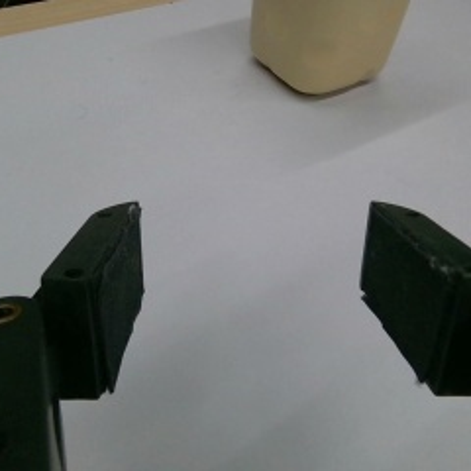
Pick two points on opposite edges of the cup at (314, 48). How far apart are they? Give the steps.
Real size ≈ 9.7 cm
Edges: (252, 48), (391, 48)
Apparent size = 391 − 252 = 139 px
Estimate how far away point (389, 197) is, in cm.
23.7
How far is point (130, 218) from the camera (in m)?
0.099
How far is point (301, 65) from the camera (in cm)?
27.7
